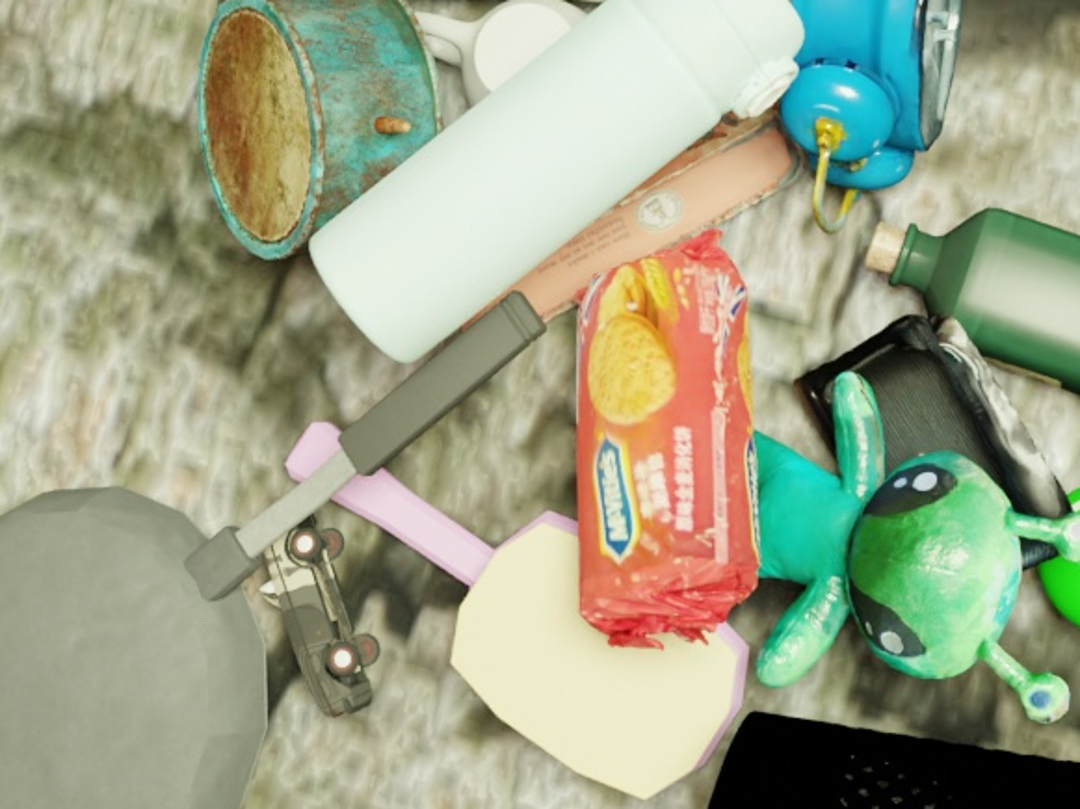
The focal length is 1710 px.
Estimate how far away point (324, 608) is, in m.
0.731
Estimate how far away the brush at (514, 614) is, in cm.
74.2
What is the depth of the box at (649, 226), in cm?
75.9
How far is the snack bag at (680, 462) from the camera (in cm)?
70.5
